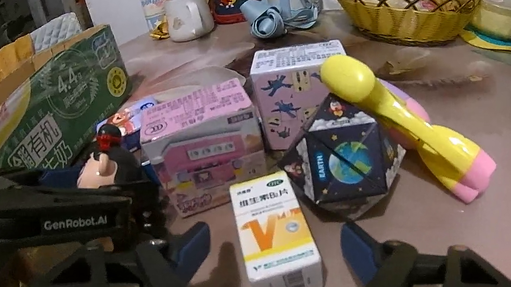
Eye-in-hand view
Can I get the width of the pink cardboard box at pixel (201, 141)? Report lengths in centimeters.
approx. 6.9 centimeters
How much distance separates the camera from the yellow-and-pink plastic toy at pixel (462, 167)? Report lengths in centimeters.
approx. 16.2 centimeters
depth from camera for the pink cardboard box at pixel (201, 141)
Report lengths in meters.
approx. 0.171 meters
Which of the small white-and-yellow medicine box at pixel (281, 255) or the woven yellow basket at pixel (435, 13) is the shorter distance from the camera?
the small white-and-yellow medicine box
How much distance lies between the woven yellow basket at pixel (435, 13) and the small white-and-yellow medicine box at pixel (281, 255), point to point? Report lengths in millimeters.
approx. 351 millimeters
